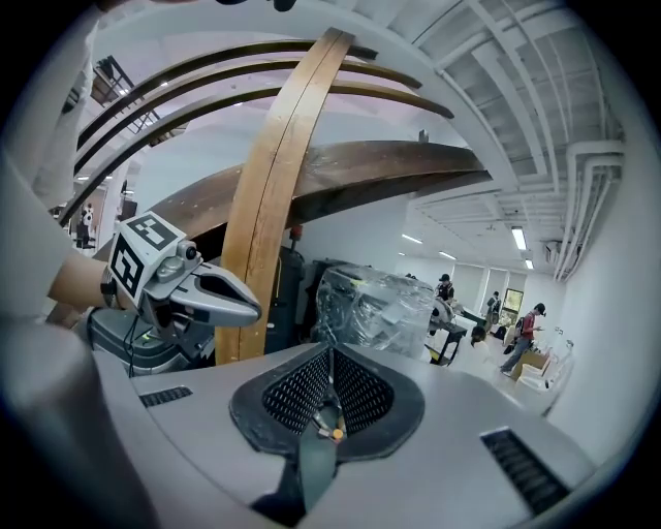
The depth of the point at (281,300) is 1024 mm.
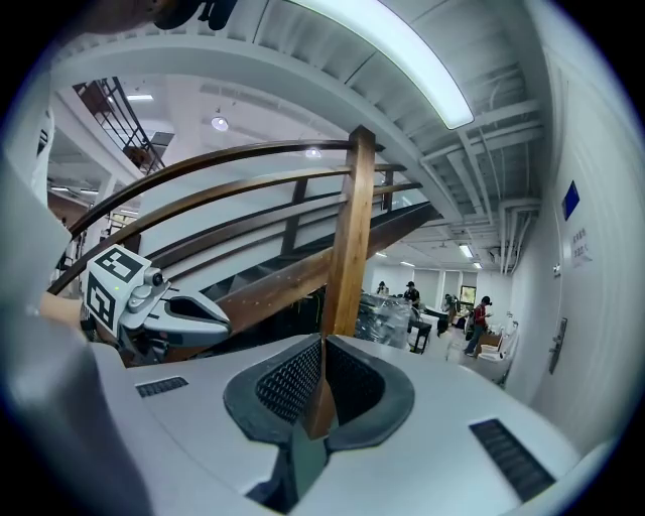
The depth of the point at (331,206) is 853 mm.
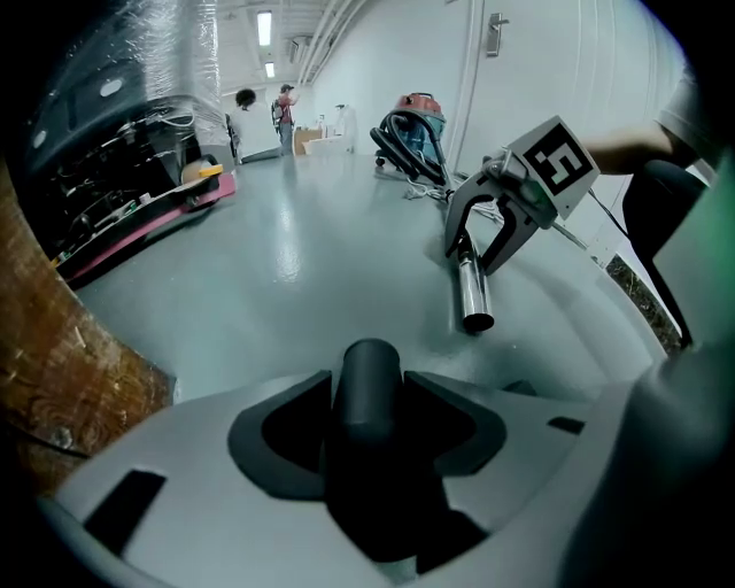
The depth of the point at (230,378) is 111 mm.
